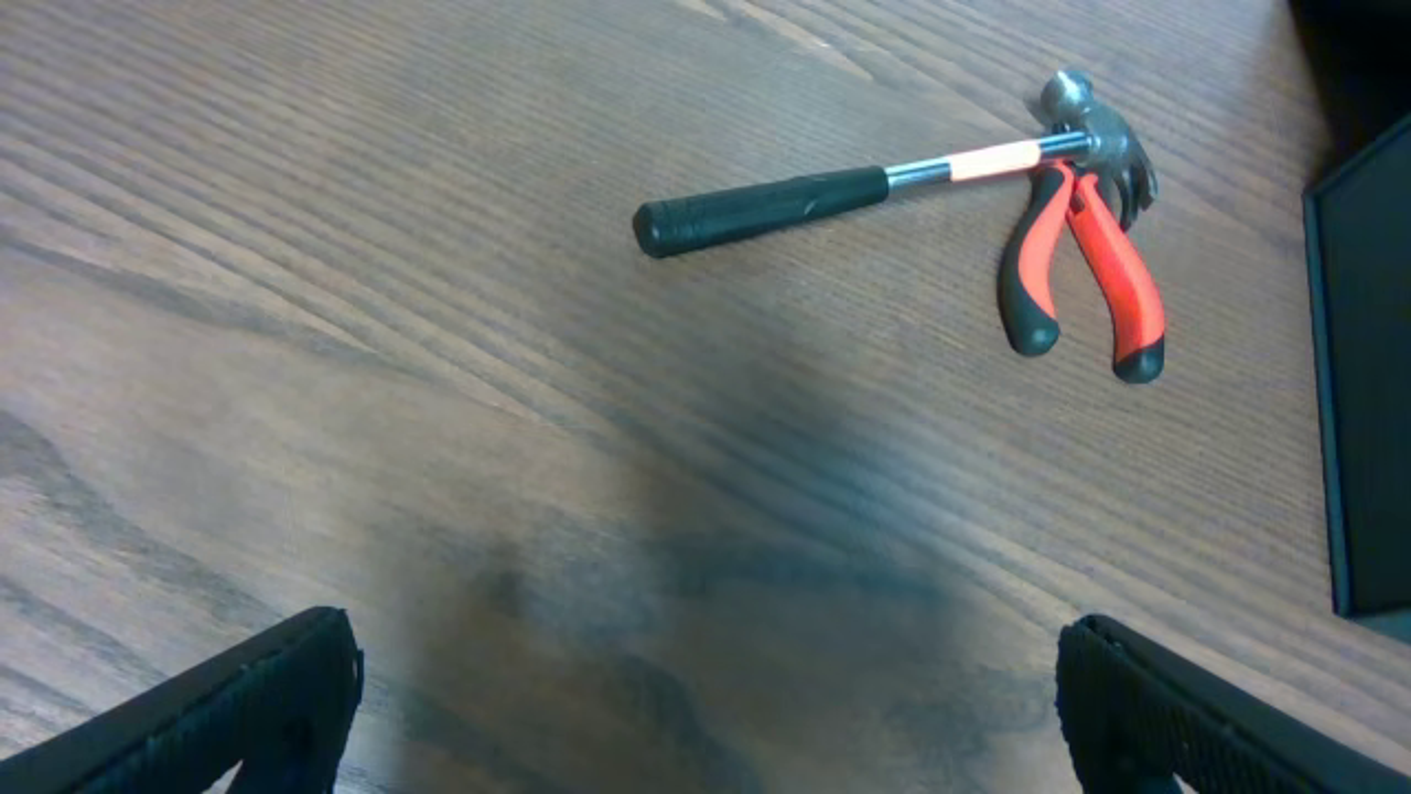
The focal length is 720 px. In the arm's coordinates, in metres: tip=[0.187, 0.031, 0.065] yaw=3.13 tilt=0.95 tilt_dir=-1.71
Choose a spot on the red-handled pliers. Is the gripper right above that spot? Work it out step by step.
Red-handled pliers: pixel (1065, 188)
Going straight down, the gripper lands at: (646, 701)
Offset right in the image ≈ 0.135 m
Offset up in the image ≈ 0.164 m
Image right, in the arm's axes = (cos(yaw), sin(yaw)) = (cos(3.13), sin(3.13)) = (-1.000, 0.012)
Image up, in the arm's axes = (-sin(yaw), cos(yaw)) = (-0.012, -1.000)
Move = offset right × image right + offset up × image up = 0.135 × (-1.000, 0.012) + 0.164 × (-0.012, -1.000) = (-0.137, -0.162) m
Goal = tip + move = (0.187, 0.031) + (-0.137, -0.162) = (0.050, -0.131) m
Distance to move = √((-0.137)² + (-0.162)²) = 0.212 m
Lined up (within 0.02 m)? 0.212 ≥ 0.02, so no
